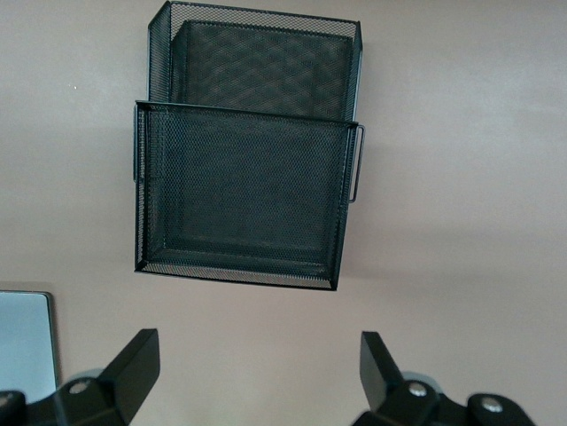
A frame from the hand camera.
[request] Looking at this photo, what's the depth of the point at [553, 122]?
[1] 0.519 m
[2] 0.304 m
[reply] [1] 0.519 m
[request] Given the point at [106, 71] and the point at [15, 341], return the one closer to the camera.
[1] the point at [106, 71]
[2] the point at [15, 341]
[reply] [1] the point at [106, 71]
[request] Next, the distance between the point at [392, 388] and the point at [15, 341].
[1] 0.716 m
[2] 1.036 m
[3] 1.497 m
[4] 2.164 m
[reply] [1] 0.716 m
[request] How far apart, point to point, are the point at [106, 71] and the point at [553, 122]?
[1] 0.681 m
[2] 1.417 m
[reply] [1] 0.681 m
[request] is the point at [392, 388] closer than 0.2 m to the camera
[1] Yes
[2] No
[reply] [1] Yes
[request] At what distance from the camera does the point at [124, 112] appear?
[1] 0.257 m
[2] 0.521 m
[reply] [2] 0.521 m
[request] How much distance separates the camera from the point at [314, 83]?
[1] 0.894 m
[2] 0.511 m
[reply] [2] 0.511 m
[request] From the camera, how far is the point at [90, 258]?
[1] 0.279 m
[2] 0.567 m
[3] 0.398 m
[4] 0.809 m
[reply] [2] 0.567 m
